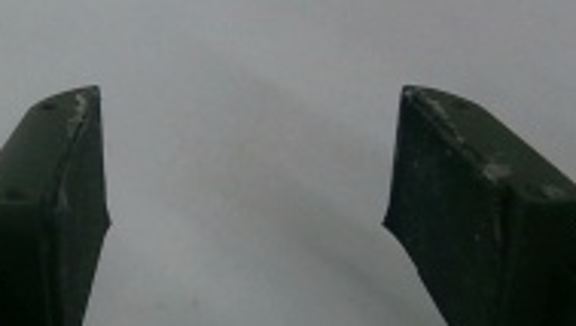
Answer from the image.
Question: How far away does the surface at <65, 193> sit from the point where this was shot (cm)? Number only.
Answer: 7.5

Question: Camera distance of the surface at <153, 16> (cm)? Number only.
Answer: 16.5

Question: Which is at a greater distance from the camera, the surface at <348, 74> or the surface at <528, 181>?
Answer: surface at <348, 74>

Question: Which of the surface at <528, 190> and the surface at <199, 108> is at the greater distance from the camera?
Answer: surface at <199, 108>

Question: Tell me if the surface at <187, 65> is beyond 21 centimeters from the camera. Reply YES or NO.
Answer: NO

